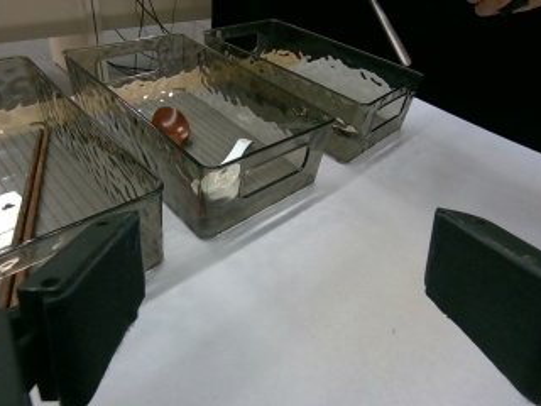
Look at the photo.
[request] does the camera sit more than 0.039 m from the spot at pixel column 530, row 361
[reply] yes
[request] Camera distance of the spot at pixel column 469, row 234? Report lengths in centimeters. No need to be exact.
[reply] 9
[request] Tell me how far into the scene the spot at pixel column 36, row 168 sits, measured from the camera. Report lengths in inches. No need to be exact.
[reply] 13
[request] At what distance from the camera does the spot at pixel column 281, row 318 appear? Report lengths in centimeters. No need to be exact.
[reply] 27
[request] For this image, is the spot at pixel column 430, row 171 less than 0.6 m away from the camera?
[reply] yes
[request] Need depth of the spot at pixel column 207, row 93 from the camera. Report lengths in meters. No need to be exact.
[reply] 0.48
